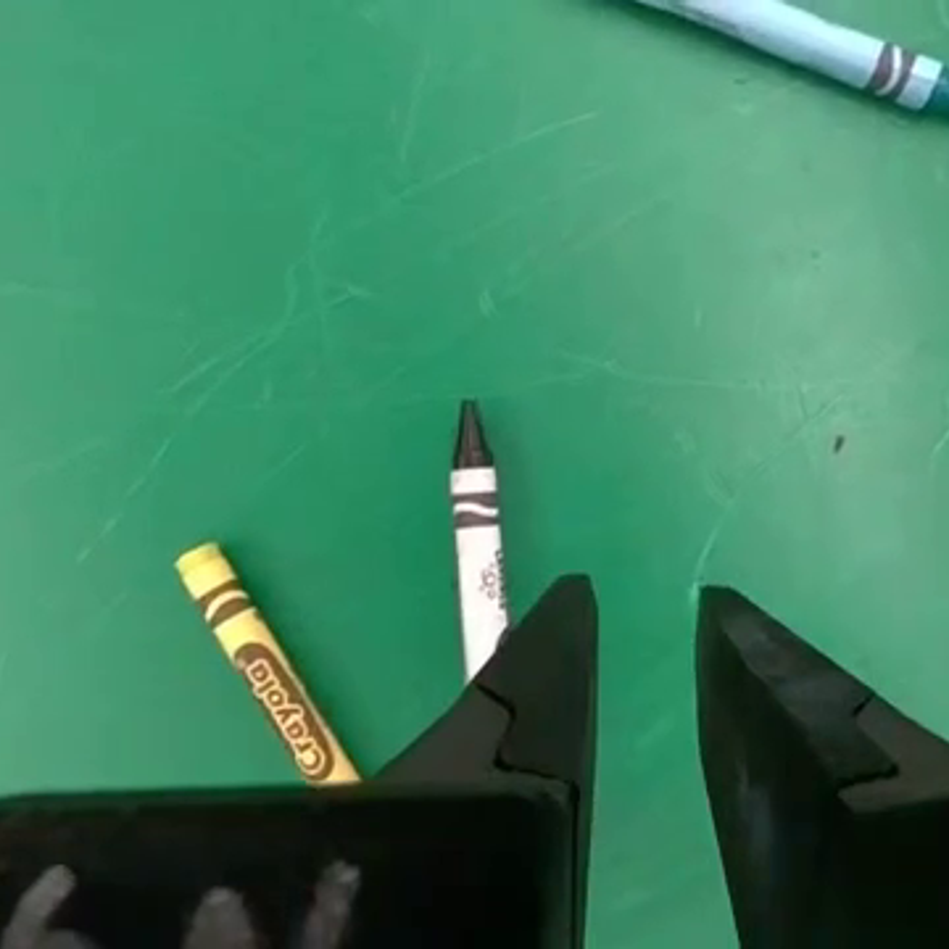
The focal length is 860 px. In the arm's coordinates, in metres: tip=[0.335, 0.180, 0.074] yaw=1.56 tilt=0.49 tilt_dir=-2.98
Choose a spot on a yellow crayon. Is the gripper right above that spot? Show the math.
Yellow crayon: pixel (264, 699)
Going straight down, the gripper lands at: (648, 608)
Offset right in the image ≈ -0.072 m
Offset up in the image ≈ -0.018 m
Image right, in the arm's axes = (cos(yaw), sin(yaw)) = (cos(1.56), sin(1.56)) = (0.011, 1.000)
Image up, in the arm's axes = (-sin(yaw), cos(yaw)) = (-1.000, 0.011)
Move = offset right × image right + offset up × image up = -0.072 × (0.011, 1.000) + (-0.018) × (-1.000, 0.011) = (0.017, -0.072) m
Goal = tip + move = (0.335, 0.180) + (0.017, -0.072) = (0.352, 0.108) m
Length of the move = √(0.017² + (-0.072)²) = 0.074 m
Lined up (within 0.02 m)? 0.074 ≥ 0.02, so no
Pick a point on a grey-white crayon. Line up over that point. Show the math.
Grey-white crayon: pixel (475, 539)
Going straight down, the gripper lands at: (648, 608)
Offset right in the image ≈ -0.032 m
Offset up in the image ≈ 0.013 m
Image right, in the arm's axes = (cos(yaw), sin(yaw)) = (cos(1.56), sin(1.56)) = (0.011, 1.000)
Image up, in the arm's axes = (-sin(yaw), cos(yaw)) = (-1.000, 0.011)
Move = offset right × image right + offset up × image up = -0.032 × (0.011, 1.000) + 0.013 × (-1.000, 0.011) = (-0.013, -0.032) m
Goal = tip + move = (0.335, 0.180) + (-0.013, -0.032) = (0.322, 0.148) m
Length of the move = √((-0.013)² + (-0.032)²) = 0.035 m
Lined up before the move (within 0.02 m)? 0.035 ≥ 0.02, so no
